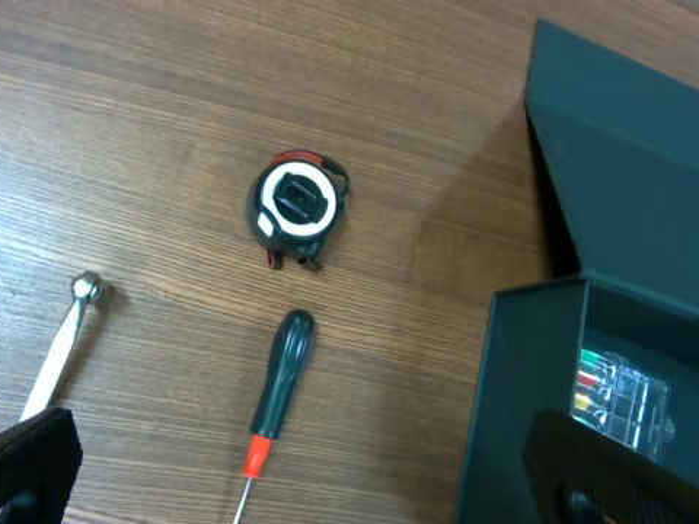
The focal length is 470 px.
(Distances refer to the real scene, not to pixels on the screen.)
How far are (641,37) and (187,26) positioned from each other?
395 millimetres

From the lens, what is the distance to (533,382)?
0.292 meters

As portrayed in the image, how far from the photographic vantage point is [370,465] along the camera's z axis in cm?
29.8

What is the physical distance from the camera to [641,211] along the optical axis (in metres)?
0.344

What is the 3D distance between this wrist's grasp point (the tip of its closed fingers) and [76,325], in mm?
196

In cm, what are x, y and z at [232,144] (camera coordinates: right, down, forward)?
(-7.8, -7.7, 30.6)

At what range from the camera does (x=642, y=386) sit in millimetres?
370

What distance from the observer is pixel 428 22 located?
1.228 ft

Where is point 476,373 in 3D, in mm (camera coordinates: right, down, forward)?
(86, 76, 332)

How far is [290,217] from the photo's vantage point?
27.1 cm

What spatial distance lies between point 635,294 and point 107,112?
33.4cm

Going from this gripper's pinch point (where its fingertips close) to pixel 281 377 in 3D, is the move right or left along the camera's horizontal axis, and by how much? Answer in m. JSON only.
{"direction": "left", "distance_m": 0.030}

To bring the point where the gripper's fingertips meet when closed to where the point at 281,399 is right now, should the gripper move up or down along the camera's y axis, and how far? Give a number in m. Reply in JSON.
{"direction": "down", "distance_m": 0.046}

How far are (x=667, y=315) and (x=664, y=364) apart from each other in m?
0.105

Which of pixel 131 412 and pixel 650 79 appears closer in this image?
pixel 131 412

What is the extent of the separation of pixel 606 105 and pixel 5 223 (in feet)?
1.497

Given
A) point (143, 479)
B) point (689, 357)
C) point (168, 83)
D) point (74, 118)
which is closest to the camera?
point (143, 479)

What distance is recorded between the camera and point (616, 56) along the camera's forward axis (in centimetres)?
43.0

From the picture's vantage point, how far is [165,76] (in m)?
0.299

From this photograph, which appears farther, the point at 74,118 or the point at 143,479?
the point at 74,118

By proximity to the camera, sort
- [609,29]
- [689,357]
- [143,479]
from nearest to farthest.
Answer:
[143,479] → [689,357] → [609,29]

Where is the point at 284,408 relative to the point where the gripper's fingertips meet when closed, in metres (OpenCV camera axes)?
(-0.028, 0.052, 0.180)

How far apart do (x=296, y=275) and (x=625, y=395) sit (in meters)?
0.259

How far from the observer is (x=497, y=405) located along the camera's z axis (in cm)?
31.2

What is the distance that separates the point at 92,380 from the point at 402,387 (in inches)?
7.47

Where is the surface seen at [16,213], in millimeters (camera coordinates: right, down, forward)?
(-193, -28, 256)

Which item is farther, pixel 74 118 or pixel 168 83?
pixel 168 83
